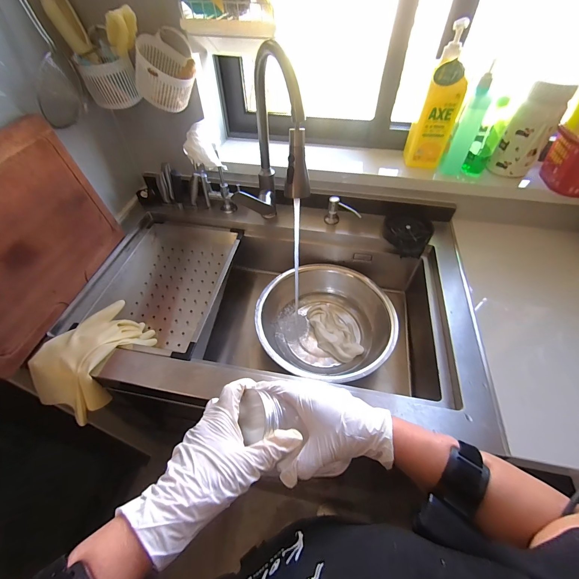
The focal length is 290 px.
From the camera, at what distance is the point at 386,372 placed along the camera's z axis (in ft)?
2.690

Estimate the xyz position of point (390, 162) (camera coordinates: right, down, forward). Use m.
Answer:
(0.297, -0.371, 0.860)

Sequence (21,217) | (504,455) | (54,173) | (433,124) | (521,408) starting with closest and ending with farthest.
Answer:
(504,455) < (21,217) < (54,173) < (433,124) < (521,408)

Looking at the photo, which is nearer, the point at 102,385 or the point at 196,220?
the point at 102,385

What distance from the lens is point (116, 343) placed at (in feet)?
1.918

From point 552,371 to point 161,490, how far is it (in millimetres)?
1323

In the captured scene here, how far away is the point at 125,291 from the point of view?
2.561ft

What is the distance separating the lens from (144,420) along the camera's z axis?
3.288 ft

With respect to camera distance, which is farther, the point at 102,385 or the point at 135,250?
the point at 135,250

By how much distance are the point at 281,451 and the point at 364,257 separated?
2.065 feet

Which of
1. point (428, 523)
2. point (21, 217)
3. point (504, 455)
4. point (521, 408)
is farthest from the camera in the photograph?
point (521, 408)

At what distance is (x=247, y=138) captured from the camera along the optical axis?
90.3 cm

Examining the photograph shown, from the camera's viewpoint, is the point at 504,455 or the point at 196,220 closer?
the point at 504,455

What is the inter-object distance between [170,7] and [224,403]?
2.663 ft

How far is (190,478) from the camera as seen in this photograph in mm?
246

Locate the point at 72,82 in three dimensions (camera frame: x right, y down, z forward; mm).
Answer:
(-443, -423, 599)

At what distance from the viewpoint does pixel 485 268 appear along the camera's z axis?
1.064 m

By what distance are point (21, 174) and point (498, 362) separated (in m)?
1.598

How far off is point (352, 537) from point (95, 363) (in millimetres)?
511

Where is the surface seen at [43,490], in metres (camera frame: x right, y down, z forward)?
(-0.874, 0.716, 1.045)

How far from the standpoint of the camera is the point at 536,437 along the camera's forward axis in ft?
3.876

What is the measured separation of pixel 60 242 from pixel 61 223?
40mm

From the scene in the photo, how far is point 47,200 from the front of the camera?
58.5cm
